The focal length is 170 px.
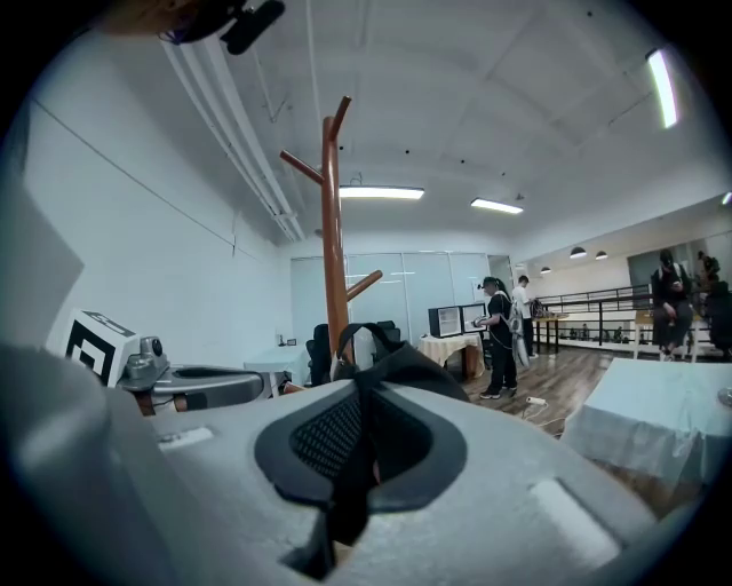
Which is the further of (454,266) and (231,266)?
(454,266)

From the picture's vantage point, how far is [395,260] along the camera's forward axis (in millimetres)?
3188

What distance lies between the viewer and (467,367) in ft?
8.028

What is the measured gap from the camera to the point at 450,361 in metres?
2.871

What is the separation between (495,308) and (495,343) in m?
0.460

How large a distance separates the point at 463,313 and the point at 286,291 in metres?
2.903

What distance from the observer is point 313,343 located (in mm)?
1764

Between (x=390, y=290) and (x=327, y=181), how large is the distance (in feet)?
9.436

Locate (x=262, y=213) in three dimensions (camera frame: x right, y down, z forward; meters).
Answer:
(-1.593, -1.209, 2.253)

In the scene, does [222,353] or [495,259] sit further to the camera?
[495,259]

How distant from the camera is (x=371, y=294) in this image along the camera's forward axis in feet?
9.979

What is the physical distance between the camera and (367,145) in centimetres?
206.7

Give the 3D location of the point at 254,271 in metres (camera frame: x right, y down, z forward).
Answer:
(-1.520, -0.285, 2.076)

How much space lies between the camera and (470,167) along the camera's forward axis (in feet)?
8.021

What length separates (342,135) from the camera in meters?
1.861

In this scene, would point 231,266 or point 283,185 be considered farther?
point 283,185

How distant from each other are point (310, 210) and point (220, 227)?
6.105 ft
